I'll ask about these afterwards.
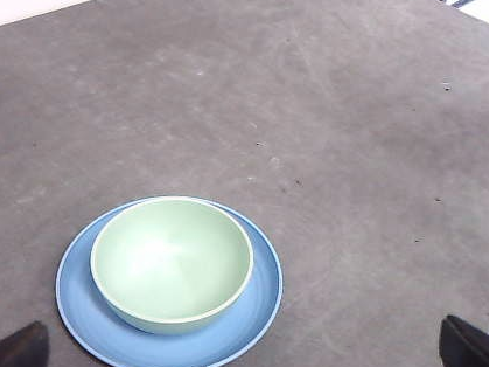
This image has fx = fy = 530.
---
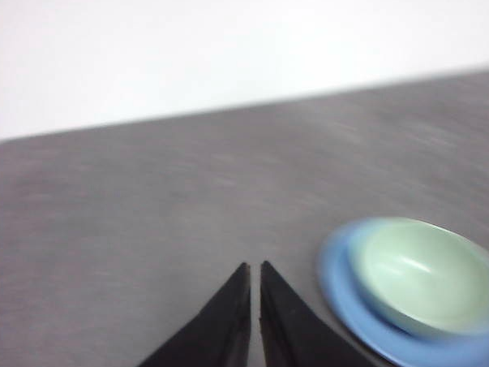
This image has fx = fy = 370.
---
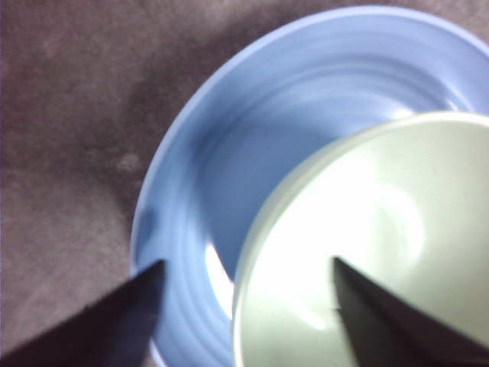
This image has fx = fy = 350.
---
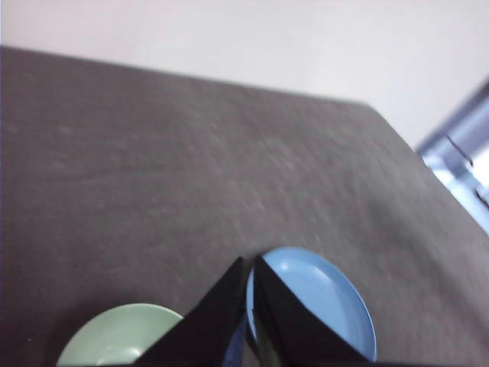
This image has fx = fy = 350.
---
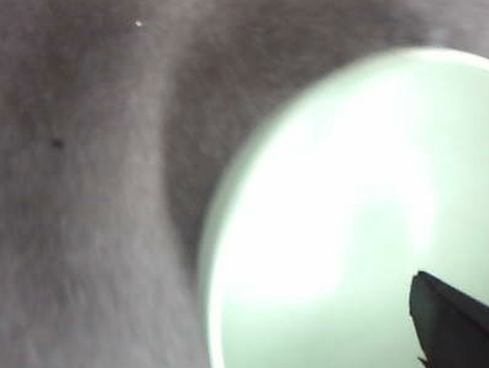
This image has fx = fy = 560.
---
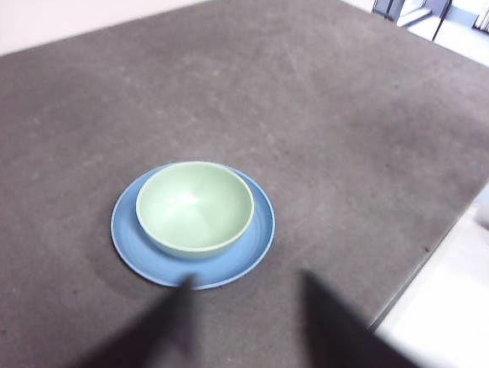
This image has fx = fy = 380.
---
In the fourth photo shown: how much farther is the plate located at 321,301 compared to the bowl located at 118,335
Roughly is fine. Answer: 163 mm
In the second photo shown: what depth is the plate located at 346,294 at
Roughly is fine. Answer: 412 mm
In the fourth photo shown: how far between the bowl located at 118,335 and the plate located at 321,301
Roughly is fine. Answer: 288 mm
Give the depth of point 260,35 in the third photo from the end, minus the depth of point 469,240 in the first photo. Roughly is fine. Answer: 208 mm
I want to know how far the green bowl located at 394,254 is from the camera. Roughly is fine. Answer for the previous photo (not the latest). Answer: 229 mm
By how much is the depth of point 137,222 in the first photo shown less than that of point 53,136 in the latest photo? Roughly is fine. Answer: 86 mm
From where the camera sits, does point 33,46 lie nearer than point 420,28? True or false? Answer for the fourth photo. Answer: true
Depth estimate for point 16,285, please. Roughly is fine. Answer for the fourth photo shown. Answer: 355 mm
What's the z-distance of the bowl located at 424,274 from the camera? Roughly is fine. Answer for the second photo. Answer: 427 mm
